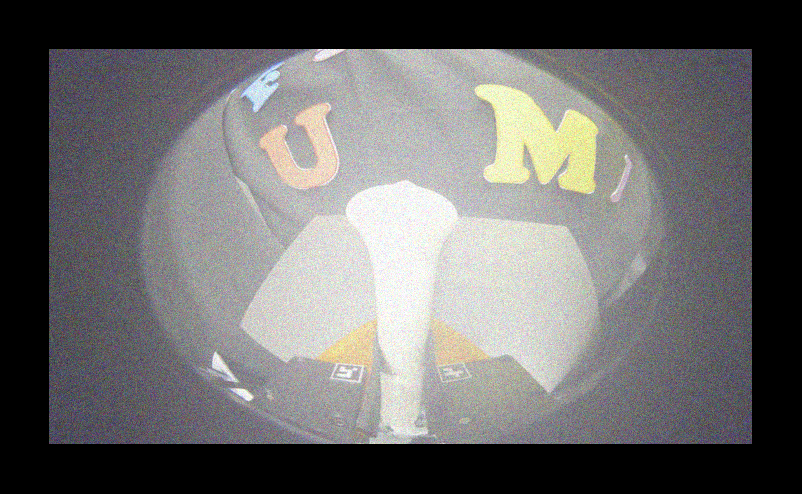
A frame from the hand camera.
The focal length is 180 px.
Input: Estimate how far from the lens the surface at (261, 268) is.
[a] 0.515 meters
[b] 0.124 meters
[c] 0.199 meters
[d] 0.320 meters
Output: a
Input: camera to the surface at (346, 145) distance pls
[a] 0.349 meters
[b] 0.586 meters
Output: a
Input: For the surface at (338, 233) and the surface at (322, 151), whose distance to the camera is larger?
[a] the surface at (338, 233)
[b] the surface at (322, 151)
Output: b
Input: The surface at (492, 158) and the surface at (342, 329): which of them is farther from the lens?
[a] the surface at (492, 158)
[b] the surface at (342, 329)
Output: a
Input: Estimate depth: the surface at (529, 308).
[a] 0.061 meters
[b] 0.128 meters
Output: b
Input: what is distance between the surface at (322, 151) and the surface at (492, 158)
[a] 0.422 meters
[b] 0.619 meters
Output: a
